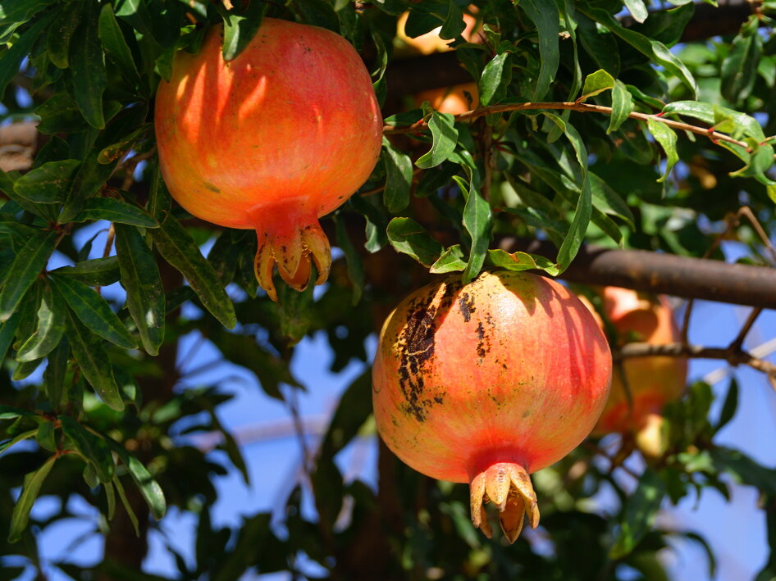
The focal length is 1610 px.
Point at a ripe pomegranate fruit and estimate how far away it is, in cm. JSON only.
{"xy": [271, 141], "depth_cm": 56.3}
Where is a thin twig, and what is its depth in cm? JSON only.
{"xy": [575, 108], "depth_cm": 62.2}
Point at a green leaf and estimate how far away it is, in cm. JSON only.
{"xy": [141, 286], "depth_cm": 61.7}
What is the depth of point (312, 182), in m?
0.58
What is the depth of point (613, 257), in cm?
74.5
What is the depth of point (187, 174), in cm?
57.3
